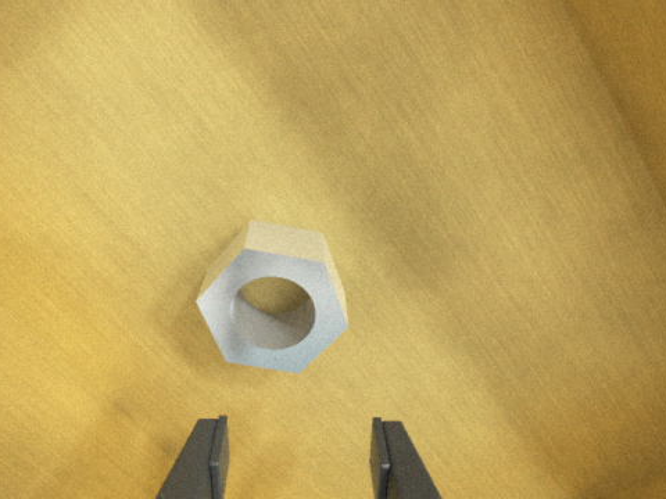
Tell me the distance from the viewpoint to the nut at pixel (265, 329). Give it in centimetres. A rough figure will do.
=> Around 18 centimeters
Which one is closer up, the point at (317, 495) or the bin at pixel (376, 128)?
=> The bin at pixel (376, 128)
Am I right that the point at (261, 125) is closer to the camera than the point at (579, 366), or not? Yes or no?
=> Yes
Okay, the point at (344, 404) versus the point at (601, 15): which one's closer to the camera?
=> The point at (601, 15)
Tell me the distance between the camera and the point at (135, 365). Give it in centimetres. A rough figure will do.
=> Around 19 centimeters
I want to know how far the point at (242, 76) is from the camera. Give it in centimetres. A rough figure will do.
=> Around 15 centimeters
